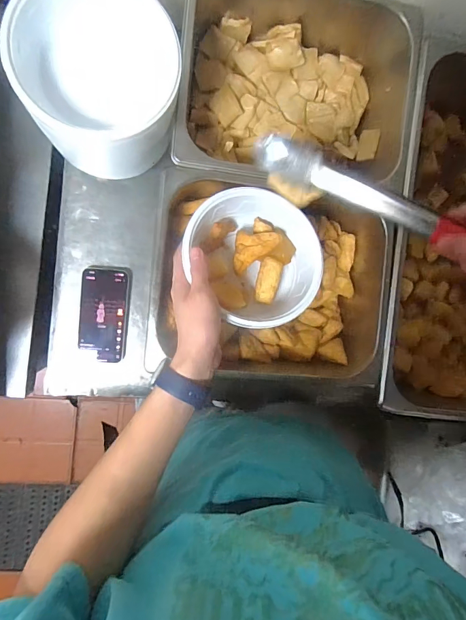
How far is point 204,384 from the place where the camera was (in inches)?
16.01

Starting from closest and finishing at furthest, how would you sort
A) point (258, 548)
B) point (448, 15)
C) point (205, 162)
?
point (258, 548)
point (205, 162)
point (448, 15)

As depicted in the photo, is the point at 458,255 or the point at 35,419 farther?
the point at 35,419

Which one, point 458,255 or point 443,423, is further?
point 443,423

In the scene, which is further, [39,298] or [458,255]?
[39,298]

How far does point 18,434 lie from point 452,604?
147.6cm

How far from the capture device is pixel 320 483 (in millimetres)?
420

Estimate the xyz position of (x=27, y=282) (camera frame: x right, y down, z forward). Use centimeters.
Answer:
(-31.5, -4.4, 58.7)

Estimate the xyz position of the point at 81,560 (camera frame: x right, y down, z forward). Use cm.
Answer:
(-13.2, 21.5, 34.6)

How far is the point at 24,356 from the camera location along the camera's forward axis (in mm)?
601

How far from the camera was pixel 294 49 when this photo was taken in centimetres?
56.8

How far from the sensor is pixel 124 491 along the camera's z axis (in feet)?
1.198

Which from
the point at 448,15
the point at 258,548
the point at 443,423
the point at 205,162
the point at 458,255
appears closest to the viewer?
the point at 258,548

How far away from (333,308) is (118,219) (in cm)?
37.0

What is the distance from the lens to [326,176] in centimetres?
37.3

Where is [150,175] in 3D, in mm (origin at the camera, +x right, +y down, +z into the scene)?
(-130, -212, 593)

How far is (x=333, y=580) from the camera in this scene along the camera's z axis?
10.14 inches

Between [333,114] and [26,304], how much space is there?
574 mm

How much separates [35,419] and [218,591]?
131.7 centimetres

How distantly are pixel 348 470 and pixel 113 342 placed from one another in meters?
0.374

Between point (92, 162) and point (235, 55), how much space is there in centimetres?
27.8

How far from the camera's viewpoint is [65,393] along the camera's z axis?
0.616m

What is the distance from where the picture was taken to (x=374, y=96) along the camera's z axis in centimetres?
59.6
